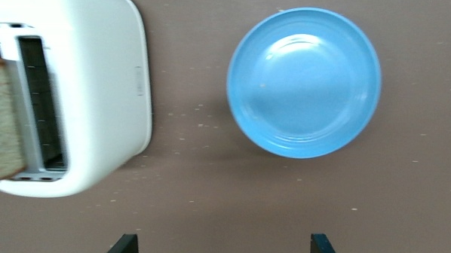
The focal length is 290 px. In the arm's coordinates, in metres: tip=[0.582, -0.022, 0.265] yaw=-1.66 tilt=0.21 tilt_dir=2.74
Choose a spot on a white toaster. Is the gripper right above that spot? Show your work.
White toaster: at (91, 88)
Spot straight below the gripper: (248, 122)
Gap right in the image ≈ -0.143 m
Gap up in the image ≈ 0.069 m
Image right, in the arm's axes = (cos(yaw), sin(yaw)) = (cos(-1.66), sin(-1.66)) = (-0.089, -0.996)
Image up, in the arm's axes = (-sin(yaw), cos(yaw)) = (0.996, -0.089)
Move = gap right · image right + gap up · image up = -0.143 · (-0.089, -0.996) + 0.069 · (0.996, -0.089) = (0.081, 0.136) m
New position = tip + move = (0.582, -0.022) + (0.081, 0.136) = (0.663, 0.114) m
Length of the move = √(0.081² + 0.136²) = 0.158 m
Lined up (within 0.02 m)? 0.158 ≥ 0.02, so no
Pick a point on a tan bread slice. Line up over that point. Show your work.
Tan bread slice: at (10, 126)
Spot straight below the gripper: (248, 122)
Gap right in the image ≈ -0.217 m
Gap up in the image ≈ 0.036 m
Image right, in the arm's axes = (cos(yaw), sin(yaw)) = (cos(-1.66), sin(-1.66)) = (-0.089, -0.996)
Image up, in the arm's axes = (-sin(yaw), cos(yaw)) = (0.996, -0.089)
Move = gap right · image right + gap up · image up = -0.217 · (-0.089, -0.996) + 0.036 · (0.996, -0.089) = (0.055, 0.213) m
New position = tip + move = (0.582, -0.022) + (0.055, 0.213) = (0.637, 0.191) m
Length of the move = √(0.055² + 0.213²) = 0.220 m
Lined up already (within 0.02 m)? 0.220 ≥ 0.02, so no
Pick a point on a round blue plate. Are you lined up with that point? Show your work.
Round blue plate: at (305, 82)
Spot straight below the gripper: (248, 122)
Gap right in the image ≈ 0.078 m
Gap up in the image ≈ 0.053 m
Image right, in the arm's axes = (cos(yaw), sin(yaw)) = (cos(-1.66), sin(-1.66)) = (-0.089, -0.996)
Image up, in the arm's axes = (-sin(yaw), cos(yaw)) = (0.996, -0.089)
Move = gap right · image right + gap up · image up = 0.078 · (-0.089, -0.996) + 0.053 · (0.996, -0.089) = (0.046, -0.082) m
New position = tip + move = (0.582, -0.022) + (0.046, -0.082) = (0.628, -0.104) m
Length of the move = √(0.046² + (-0.082)²) = 0.094 m
Lined up (within 0.02 m)? 0.094 ≥ 0.02, so no
